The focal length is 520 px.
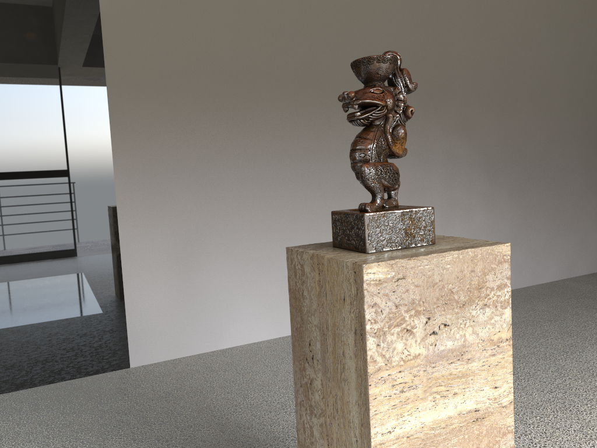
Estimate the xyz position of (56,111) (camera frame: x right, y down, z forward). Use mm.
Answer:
(-1034, -460, 2211)

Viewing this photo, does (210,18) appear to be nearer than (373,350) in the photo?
No

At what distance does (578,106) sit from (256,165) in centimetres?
251

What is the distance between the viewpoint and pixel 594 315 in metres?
2.80

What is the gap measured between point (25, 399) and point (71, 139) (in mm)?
1096

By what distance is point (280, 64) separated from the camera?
266 centimetres

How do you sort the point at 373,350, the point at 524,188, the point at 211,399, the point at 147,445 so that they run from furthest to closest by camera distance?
the point at 524,188
the point at 211,399
the point at 147,445
the point at 373,350

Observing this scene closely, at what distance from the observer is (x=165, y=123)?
2.42 metres

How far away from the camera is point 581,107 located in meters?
3.71

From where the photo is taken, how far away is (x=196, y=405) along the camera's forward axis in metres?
1.96

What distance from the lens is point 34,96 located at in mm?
2172

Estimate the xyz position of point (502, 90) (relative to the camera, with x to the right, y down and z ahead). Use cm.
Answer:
(133, -84, 336)

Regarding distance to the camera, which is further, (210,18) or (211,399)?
(210,18)

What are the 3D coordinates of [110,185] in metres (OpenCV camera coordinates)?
(-0.85, -0.15, 2.32)

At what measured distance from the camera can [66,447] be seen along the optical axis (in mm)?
1693

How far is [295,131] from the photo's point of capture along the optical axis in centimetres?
272

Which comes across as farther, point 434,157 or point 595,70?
point 595,70

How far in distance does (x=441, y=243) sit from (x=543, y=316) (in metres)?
2.19

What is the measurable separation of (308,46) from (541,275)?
7.48ft

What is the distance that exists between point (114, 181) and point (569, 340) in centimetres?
224

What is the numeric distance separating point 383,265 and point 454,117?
2.60 metres

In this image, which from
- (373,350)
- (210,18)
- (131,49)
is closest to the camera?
(373,350)

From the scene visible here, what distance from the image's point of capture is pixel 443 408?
906 mm
